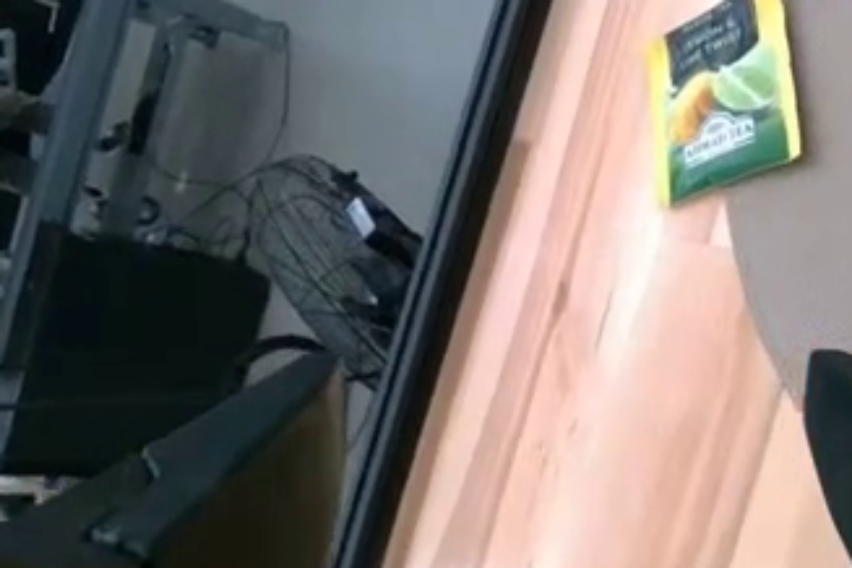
<question>fingertips to the right of the yellow-green tea packet at pixel [723, 82]?</question>
<answer>no</answer>
<question>Determine whether a 51 centimeters forward translation of the gripper leaves the fingertips short of the point level with the yellow-green tea packet at pixel [723, 82].</question>
<answer>no</answer>
